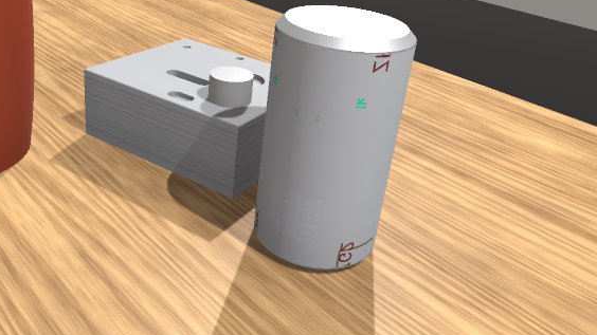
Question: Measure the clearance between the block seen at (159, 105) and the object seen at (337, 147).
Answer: 2.2 centimeters

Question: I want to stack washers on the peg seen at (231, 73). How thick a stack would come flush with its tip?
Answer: 1.7 centimeters

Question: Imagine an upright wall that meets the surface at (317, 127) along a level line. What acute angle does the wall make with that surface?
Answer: 0°

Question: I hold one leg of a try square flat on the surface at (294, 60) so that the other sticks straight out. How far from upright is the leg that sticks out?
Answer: 90°

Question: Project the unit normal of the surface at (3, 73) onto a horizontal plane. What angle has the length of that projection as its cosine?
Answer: 3°

